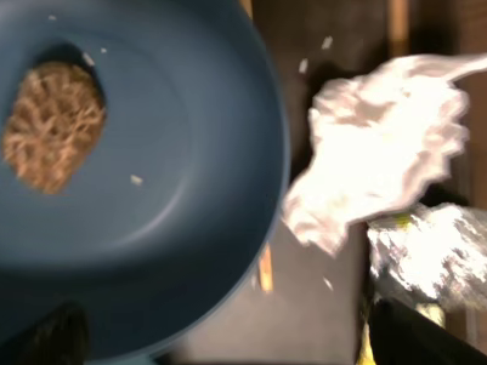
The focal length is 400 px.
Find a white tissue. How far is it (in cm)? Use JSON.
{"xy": [388, 132], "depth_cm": 18.9}
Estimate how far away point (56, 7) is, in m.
0.177
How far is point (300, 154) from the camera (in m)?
0.208
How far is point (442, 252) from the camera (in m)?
0.212
